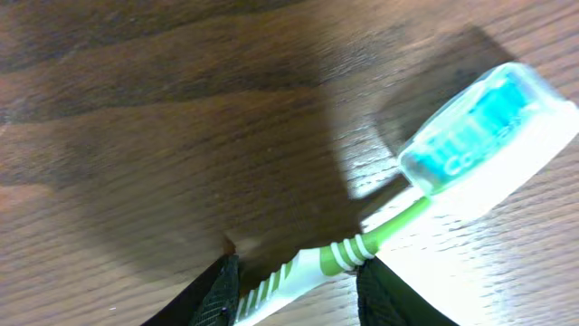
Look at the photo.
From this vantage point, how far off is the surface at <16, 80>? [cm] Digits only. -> 7.3
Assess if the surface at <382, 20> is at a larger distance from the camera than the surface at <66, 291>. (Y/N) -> N
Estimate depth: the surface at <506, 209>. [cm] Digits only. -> 9.2
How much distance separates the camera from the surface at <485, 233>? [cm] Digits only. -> 9.5
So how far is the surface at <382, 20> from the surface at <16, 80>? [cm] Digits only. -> 9.2
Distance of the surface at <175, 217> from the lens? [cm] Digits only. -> 8.9
